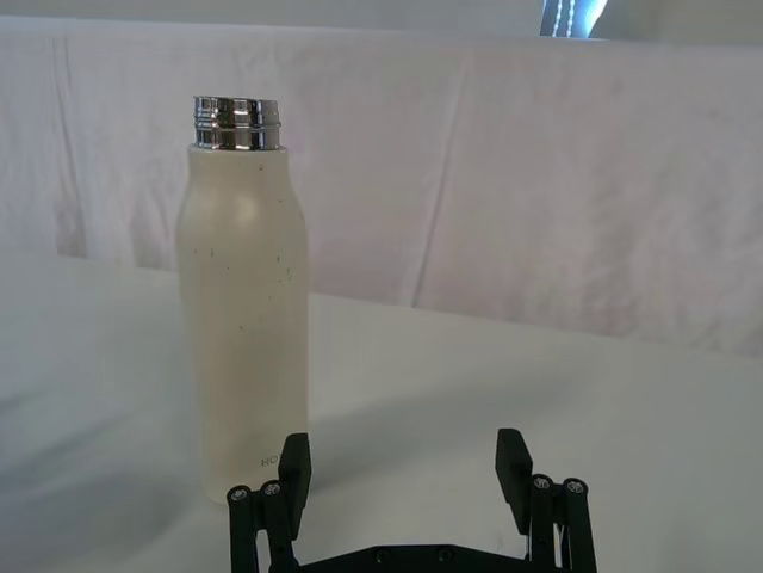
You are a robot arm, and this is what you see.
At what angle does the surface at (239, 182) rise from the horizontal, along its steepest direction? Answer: 76°
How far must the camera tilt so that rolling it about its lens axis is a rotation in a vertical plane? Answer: 21°
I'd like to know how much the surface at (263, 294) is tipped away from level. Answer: 89°
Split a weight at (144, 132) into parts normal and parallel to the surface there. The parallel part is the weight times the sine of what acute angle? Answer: 89°
